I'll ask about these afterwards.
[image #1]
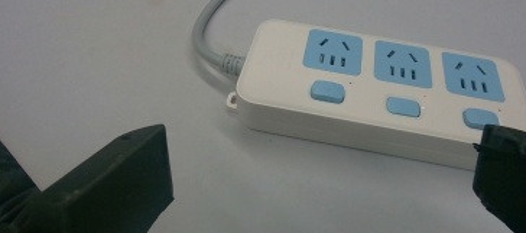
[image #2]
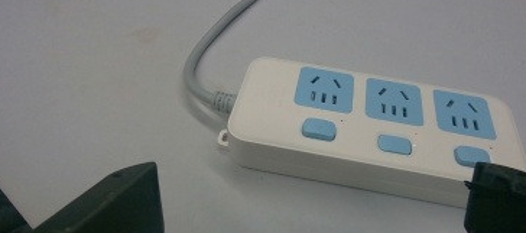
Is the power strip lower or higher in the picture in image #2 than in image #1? lower
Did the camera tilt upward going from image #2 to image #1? no
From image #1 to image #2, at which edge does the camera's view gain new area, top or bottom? top
